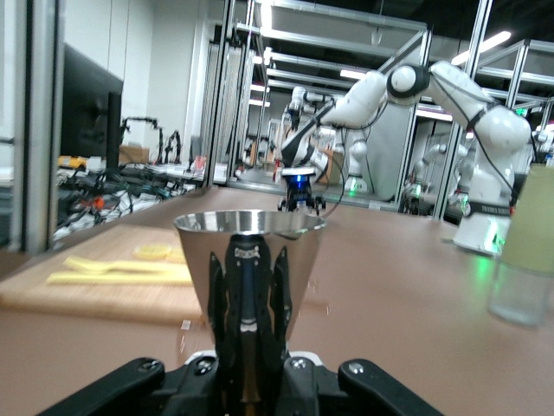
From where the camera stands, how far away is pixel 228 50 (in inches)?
63.01

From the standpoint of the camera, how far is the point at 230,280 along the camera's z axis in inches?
3.81

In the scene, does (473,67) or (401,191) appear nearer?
(473,67)

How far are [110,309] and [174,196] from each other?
35.93 inches

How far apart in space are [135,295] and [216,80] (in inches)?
54.81

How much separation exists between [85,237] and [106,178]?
1.456ft

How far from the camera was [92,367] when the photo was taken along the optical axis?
27.2 centimetres

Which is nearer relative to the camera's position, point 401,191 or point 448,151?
point 448,151

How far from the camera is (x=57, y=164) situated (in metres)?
0.47

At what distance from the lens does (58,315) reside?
337mm

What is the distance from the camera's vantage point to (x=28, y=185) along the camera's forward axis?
0.45 metres

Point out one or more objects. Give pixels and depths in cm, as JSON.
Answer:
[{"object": "board", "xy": [95, 289], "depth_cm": 36.9}, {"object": "bottle", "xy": [528, 259], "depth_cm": 47.6}, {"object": "jigger", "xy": [248, 259], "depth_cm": 9.6}]

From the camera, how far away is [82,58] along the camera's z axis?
100.3 cm

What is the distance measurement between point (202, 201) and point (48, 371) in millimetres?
950

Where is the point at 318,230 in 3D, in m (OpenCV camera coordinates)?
(0.013, 0.006, 0.112)

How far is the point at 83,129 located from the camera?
1.06 m

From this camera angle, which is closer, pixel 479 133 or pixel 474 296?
pixel 474 296

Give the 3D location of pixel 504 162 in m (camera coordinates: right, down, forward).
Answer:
(0.628, -0.138, 0.932)
